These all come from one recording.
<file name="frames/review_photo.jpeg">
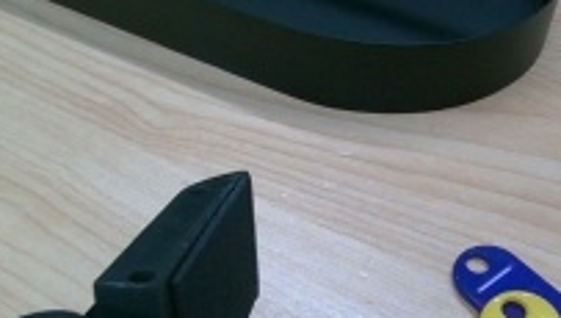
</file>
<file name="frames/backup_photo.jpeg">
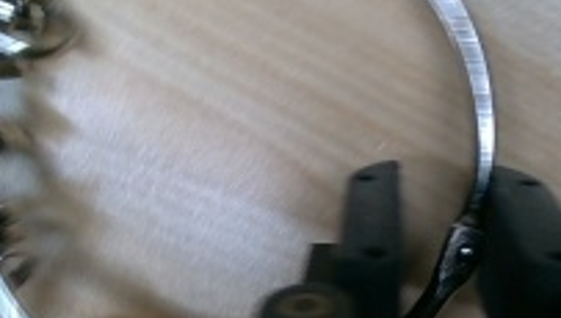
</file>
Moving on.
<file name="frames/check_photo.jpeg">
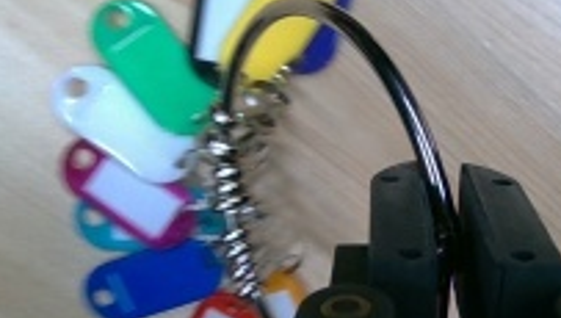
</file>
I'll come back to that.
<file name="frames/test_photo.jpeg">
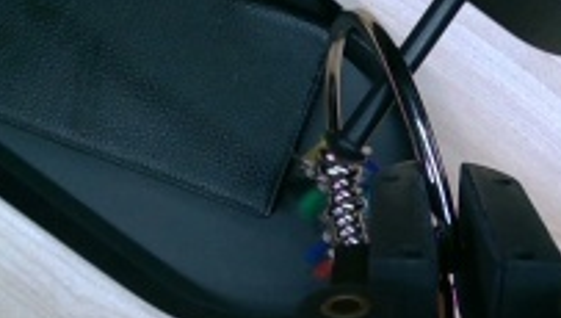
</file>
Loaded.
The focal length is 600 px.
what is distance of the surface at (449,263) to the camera 10.1 centimetres
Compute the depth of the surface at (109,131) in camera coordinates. 28.4 centimetres
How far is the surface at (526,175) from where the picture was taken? 28.4 centimetres
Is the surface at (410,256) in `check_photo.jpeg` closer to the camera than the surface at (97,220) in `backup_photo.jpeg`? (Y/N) Y
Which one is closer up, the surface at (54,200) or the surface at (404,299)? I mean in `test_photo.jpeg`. the surface at (404,299)
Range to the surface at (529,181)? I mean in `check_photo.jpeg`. 19.3 centimetres
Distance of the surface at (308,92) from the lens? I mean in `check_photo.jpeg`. 19.7 centimetres
